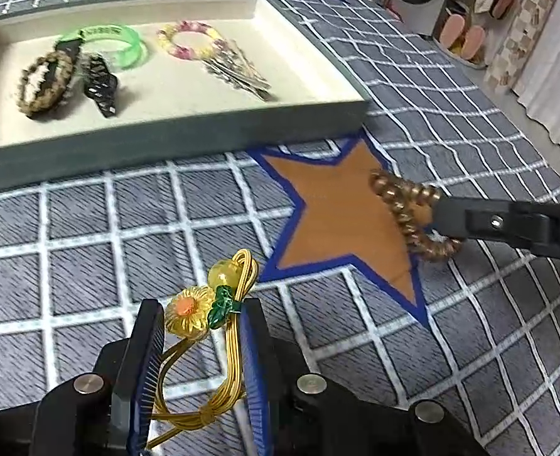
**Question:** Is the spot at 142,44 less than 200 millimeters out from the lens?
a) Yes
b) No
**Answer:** b)

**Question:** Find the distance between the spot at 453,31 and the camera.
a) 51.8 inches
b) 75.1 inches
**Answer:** b)

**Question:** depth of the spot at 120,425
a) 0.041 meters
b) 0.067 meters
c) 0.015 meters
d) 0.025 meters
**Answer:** b)

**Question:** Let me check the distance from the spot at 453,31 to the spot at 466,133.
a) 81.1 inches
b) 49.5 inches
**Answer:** a)

